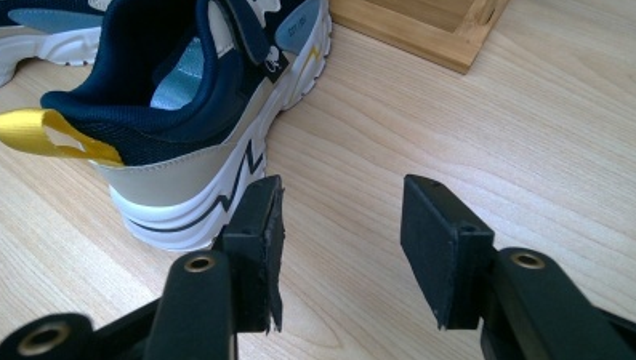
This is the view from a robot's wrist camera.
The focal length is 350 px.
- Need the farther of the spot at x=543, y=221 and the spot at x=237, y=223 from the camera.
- I'd go with the spot at x=543, y=221.
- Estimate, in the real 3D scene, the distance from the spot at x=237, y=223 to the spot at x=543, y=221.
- I'd say 7.3 in.
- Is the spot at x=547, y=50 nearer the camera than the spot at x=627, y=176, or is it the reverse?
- The spot at x=627, y=176 is nearer.
